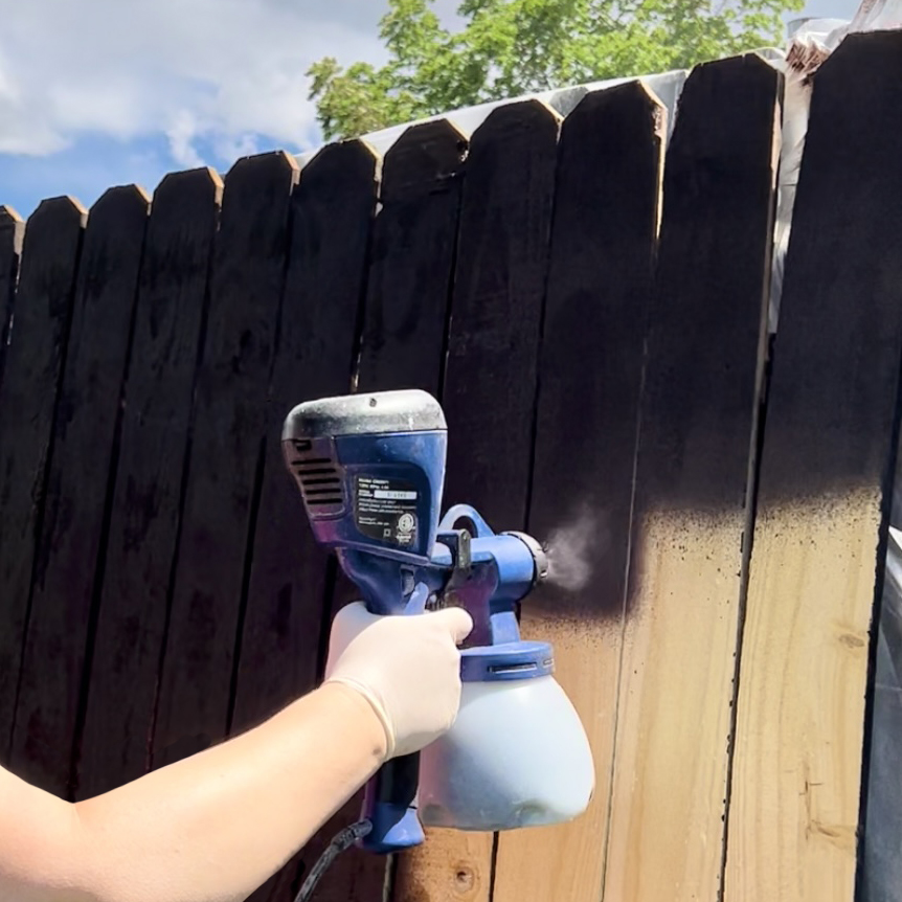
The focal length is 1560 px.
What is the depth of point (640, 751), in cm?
144.2
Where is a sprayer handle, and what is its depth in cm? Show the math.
Position in the image: (395, 786)
Opposite edges: (384, 853), (420, 583)
Apparent size = √((420 − 384)² + (853 − 583)²) = 272 px
Real size ≈ 22.2 cm
Depth = focal length × real size ÷ apparent size = 1560 × 22.2 ÷ 272 = 127.3 cm
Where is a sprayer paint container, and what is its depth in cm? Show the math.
Position in the image: (508, 748)
Opposite edges: (482, 830), (539, 644)
Apparent size = √((539 − 482)² + (830 − 644)²) = 195 px
Real size ≈ 16.0 cm
Depth = focal length × real size ÷ apparent size = 1560 × 16.0 ÷ 195 = 128.0 cm
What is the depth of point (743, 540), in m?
1.409
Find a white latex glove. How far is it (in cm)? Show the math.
Position in the image: (401, 669)
Opposite edges: (351, 604), (447, 729)
Apparent size = √((447 − 351)² + (729 − 604)²) = 158 px
Real size ≈ 12.4 cm
Depth = focal length × real size ÷ apparent size = 1560 × 12.4 ÷ 158 = 122.4 cm
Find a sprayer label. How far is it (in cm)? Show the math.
Position in the image: (386, 510)
Opposite edges: (361, 476), (411, 544)
Apparent size = √((411 − 361)² + (544 − 476)²) = 84 px
Real size ≈ 6.8 cm
Depth = focal length × real size ÷ apparent size = 1560 × 6.8 ÷ 84 = 126.3 cm
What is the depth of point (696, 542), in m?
1.432
